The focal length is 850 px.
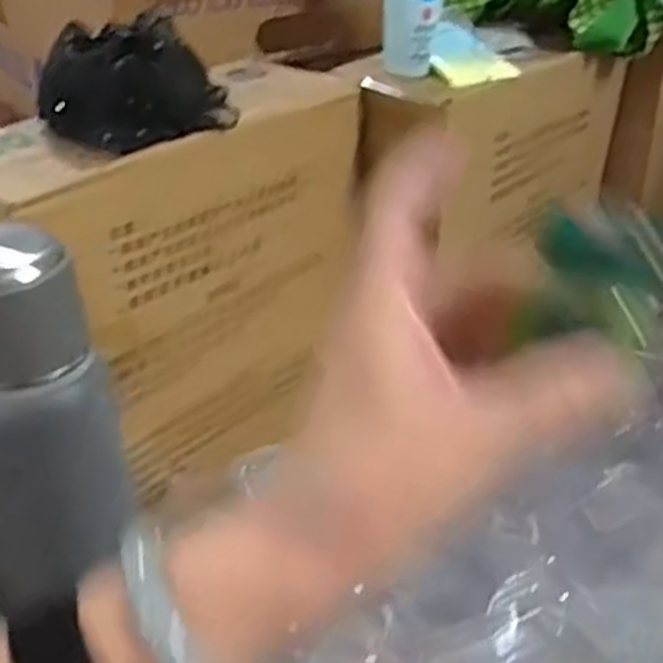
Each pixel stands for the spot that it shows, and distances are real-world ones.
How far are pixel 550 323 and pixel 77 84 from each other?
34.1cm

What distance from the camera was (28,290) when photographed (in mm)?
373

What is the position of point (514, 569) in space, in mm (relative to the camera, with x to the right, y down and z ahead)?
(120, 156, 540)

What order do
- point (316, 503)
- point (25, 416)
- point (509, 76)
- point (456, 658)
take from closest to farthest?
point (316, 503), point (25, 416), point (456, 658), point (509, 76)

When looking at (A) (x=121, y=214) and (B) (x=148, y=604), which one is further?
(A) (x=121, y=214)

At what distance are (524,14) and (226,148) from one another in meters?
0.350

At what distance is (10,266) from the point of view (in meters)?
0.374

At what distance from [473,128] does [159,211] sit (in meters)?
0.239

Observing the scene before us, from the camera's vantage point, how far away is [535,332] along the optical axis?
0.264m

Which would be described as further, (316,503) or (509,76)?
(509,76)

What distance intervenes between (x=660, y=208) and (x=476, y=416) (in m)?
0.721

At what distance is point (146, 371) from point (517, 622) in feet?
0.930

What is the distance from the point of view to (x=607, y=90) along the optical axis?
2.548 ft

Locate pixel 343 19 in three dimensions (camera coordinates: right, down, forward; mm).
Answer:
(12, -293, 846)

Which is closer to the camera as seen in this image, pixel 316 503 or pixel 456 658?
pixel 316 503

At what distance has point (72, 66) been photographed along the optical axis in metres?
0.507

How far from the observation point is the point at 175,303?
0.547m

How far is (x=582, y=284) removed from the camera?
0.857ft

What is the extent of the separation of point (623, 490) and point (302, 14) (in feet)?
1.691

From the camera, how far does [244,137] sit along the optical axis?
548 mm

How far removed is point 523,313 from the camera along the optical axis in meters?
0.265

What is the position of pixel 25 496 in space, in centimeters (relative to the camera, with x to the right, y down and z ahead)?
(-14.9, 8.1, 40.9)

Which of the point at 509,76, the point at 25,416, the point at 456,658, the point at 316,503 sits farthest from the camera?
the point at 509,76
